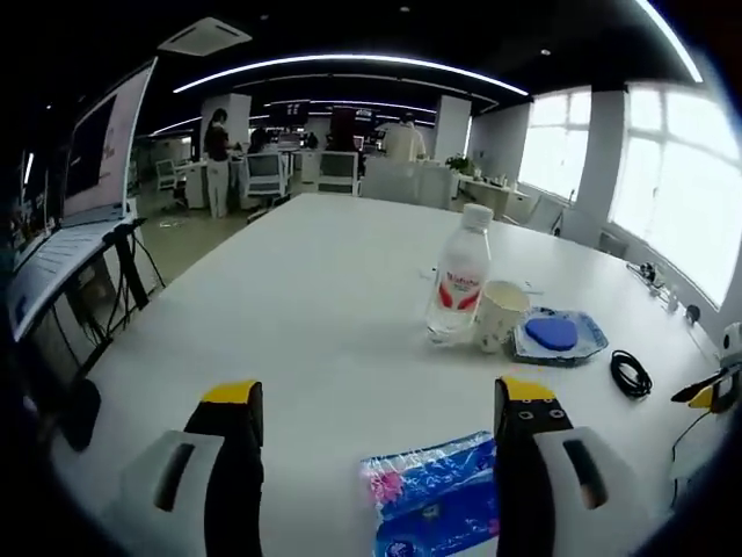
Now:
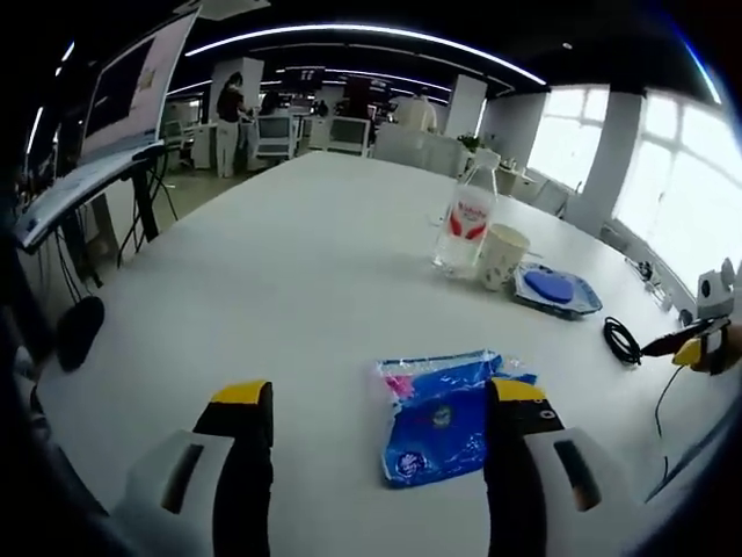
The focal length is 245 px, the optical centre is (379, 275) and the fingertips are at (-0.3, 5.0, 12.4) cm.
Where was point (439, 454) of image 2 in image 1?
[430, 542]
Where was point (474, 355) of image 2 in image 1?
[468, 439]
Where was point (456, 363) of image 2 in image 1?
[447, 452]
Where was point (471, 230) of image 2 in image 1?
[463, 300]
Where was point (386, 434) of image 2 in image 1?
[372, 541]
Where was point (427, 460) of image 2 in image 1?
[417, 547]
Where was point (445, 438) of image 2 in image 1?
[436, 529]
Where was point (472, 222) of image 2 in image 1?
[464, 292]
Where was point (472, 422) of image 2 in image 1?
[465, 510]
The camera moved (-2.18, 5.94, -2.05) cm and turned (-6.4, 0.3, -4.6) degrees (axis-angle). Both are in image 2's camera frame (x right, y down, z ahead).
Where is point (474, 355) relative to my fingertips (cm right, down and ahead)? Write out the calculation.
Match in image 1: (468, 439)
Lens distortion: too large to triangulate
Depth ≈ 21.7 cm
Right of the camera ≈ 9.3 cm
Down from the camera ≈ 7.8 cm
From the fingertips = (right, down, depth) − fingertips = (9.3, 7.8, 21.7) − (-0.3, 5.0, 12.4) = (9.6, 2.8, 9.3) cm
Between the fingers? no
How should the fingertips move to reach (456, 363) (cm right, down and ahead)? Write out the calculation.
Match in image 1: (447, 452)
Lens distortion: too large to triangulate
Depth ≈ 20.8 cm
Right of the camera ≈ 7.1 cm
Down from the camera ≈ 8.1 cm
From the fingertips = (right, down, depth) − fingertips = (7.1, 8.1, 20.8) − (-0.3, 5.0, 12.4) = (7.4, 3.1, 8.4) cm
Between the fingers? no
